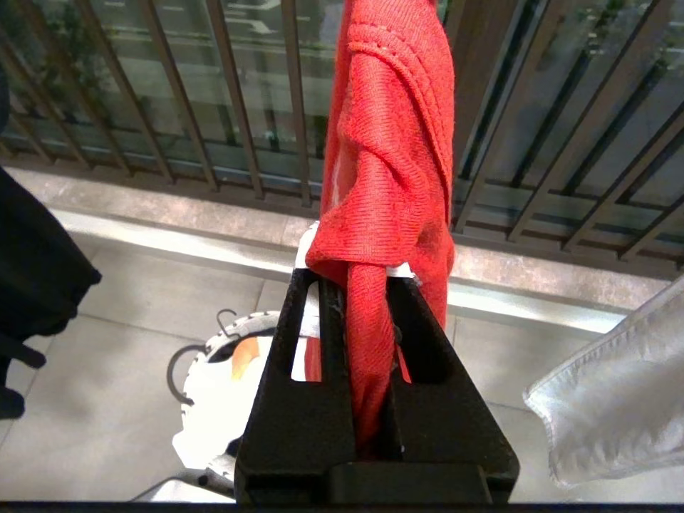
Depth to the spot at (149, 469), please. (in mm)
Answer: 1209
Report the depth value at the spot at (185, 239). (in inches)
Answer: 53.3
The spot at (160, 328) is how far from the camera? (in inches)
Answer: 55.3
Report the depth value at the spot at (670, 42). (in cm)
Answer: 69.8
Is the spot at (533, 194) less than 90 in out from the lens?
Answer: Yes
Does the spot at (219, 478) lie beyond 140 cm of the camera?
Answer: No
